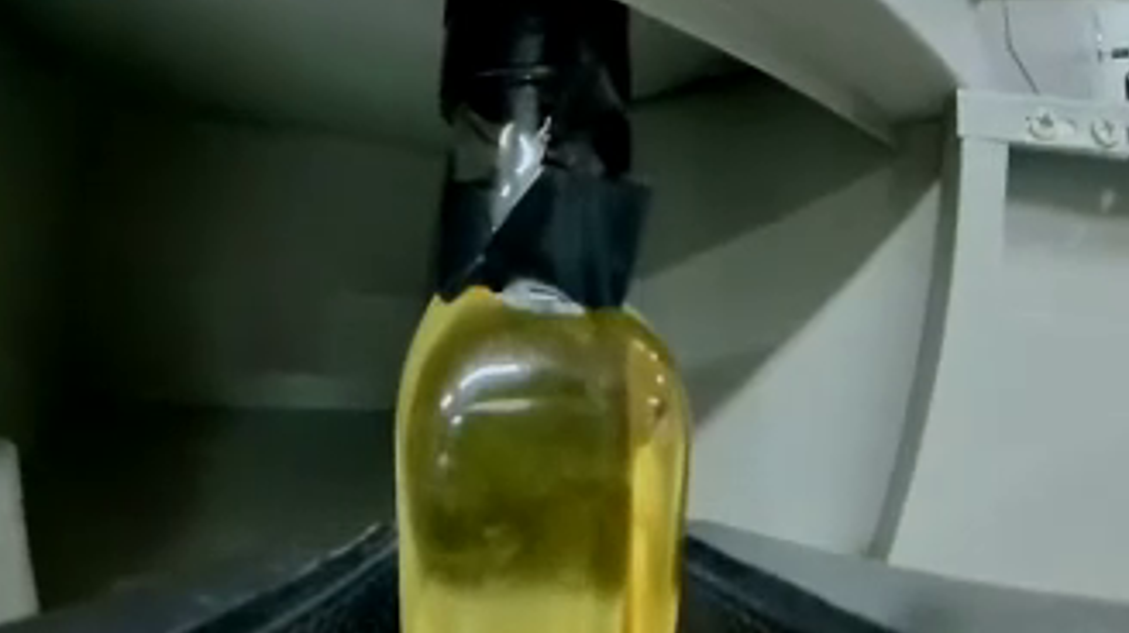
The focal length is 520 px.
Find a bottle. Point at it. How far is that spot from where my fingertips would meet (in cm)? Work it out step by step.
Where the fingertips would meet: pixel (541, 513), depth ≈ 11.0 cm
Bottle: pixel (545, 428), depth ≈ 6.8 cm
Forward = object depth - fingertip depth = 6.8 - 11.0 = -4.2 cm
Right of the fingertips ≈ -0.3 cm
Down from the fingertips ≈ -3.3 cm
Total distance = √(forward² + right² + down²) = √((-4.2)² + (-0.3)² + (-3.3)²) = 5.3 cm
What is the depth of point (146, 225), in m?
0.356
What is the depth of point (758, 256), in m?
0.166
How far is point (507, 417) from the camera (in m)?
0.068
